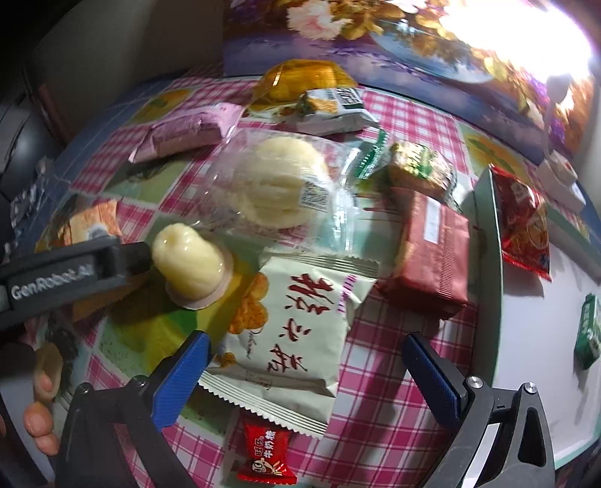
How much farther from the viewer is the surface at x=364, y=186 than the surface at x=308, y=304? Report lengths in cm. 5.2 centimeters
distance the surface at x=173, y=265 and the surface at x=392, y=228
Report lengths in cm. 12.9 centimeters
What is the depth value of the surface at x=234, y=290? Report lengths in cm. 12.7 centimeters
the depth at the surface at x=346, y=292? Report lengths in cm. 10.4 centimeters
